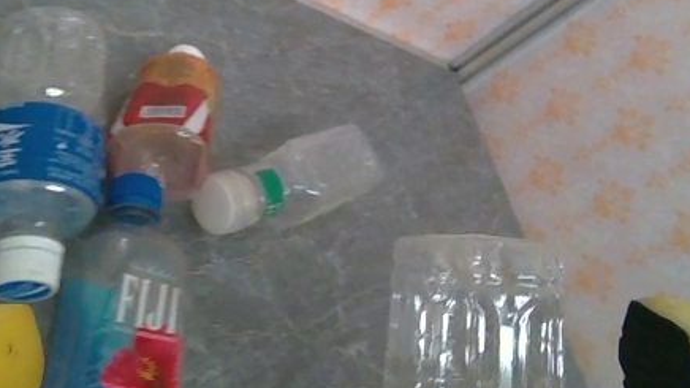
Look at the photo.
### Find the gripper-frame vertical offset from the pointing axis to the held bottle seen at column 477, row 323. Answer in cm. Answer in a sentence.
The gripper should go 8.9 cm down.

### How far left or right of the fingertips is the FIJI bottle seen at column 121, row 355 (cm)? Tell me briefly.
Best guess: 9.2 cm to the left.

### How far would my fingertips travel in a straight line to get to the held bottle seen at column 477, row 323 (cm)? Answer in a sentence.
I estimate 13.6 cm.

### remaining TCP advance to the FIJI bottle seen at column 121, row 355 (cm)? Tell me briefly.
Still 13.1 cm.

